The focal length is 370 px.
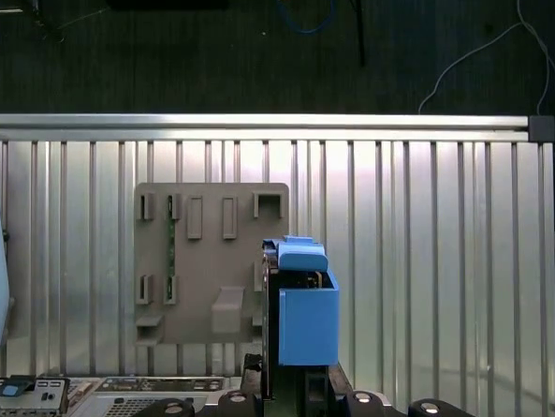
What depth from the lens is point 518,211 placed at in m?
0.533

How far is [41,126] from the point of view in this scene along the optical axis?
1.645ft

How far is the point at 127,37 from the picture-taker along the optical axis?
131.9cm

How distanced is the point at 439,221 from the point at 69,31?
141.1 cm

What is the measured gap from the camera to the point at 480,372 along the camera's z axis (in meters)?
0.525

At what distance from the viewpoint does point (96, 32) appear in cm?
131.4

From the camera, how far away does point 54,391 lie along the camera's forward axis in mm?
365

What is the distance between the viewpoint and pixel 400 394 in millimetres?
518

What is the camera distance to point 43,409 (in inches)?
14.44

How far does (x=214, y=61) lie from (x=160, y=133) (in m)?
0.933

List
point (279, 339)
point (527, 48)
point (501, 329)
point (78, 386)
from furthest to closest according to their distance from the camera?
1. point (527, 48)
2. point (501, 329)
3. point (78, 386)
4. point (279, 339)

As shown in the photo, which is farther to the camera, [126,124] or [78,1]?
[78,1]

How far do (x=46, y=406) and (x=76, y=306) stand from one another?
0.154m

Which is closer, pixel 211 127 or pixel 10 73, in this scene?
pixel 211 127

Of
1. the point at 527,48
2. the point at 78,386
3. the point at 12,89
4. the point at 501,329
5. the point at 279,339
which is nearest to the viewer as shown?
the point at 279,339

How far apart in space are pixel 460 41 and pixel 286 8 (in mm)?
665

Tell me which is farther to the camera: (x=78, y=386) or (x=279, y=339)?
(x=78, y=386)

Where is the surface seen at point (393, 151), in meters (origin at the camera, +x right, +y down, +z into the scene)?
(0.163, -0.080, 0.525)

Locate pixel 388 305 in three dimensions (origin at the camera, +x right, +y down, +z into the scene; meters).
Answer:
(0.156, 0.137, 0.519)

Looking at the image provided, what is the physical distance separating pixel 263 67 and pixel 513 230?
1.050m

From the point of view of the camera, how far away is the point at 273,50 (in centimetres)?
134.5

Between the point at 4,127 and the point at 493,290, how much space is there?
723 millimetres

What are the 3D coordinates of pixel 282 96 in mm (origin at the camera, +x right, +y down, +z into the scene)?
(16, -406, 1343)
